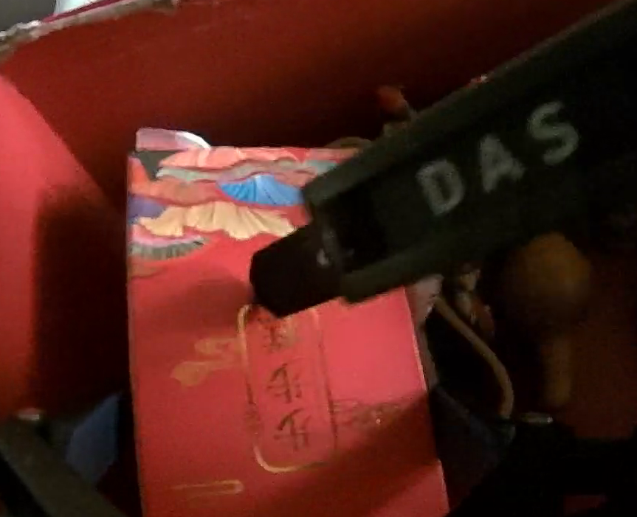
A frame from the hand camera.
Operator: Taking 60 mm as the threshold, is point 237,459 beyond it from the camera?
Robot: Yes
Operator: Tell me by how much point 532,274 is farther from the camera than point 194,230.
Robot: 56 mm
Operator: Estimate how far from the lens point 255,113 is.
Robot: 196 mm
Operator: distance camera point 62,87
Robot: 155 mm
